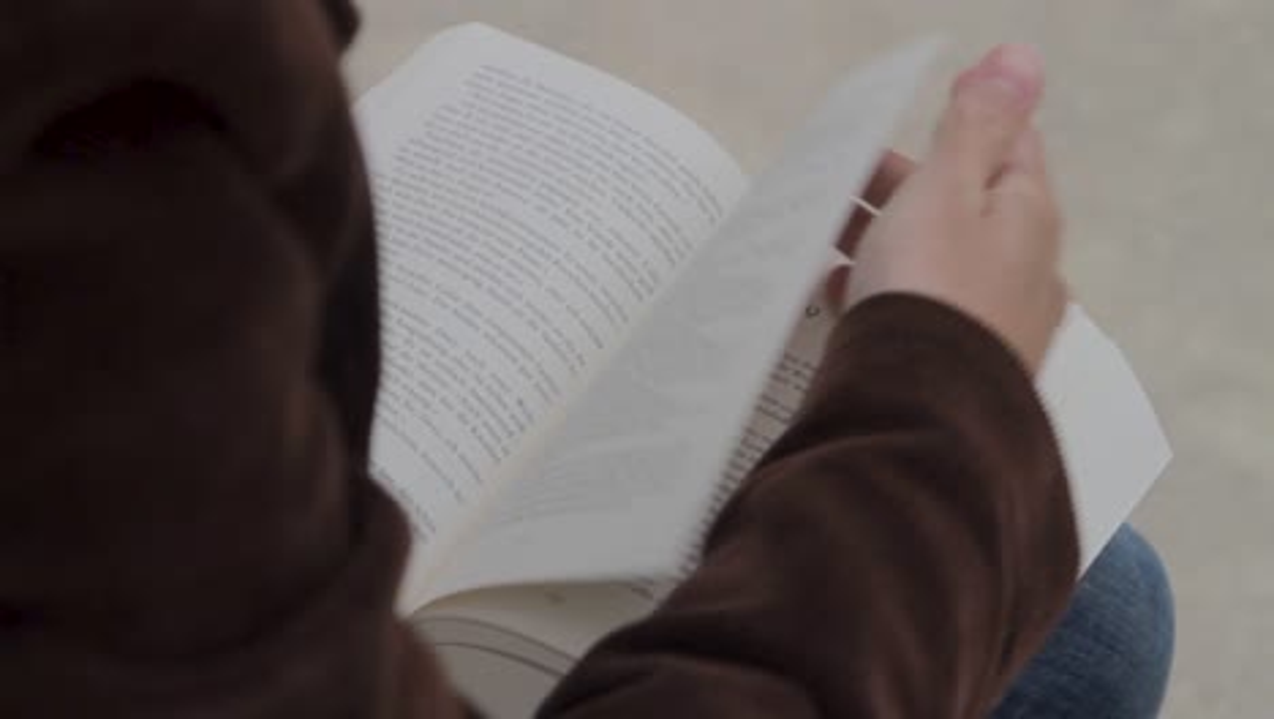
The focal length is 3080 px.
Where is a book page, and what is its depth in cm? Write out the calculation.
Pixel: (513, 257)
Edge pixels: (404, 605), (578, 66)
Span in pixels = √((578 - 404)² + (605 - 66)²) = 566 px
True span ≈ 19.0 cm
Depth = focal length · true span / span in pixels = 3080 · 19.0 / 566 = 103.4 cm
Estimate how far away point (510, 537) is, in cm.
93.9
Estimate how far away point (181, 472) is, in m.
0.641
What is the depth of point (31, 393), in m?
0.631
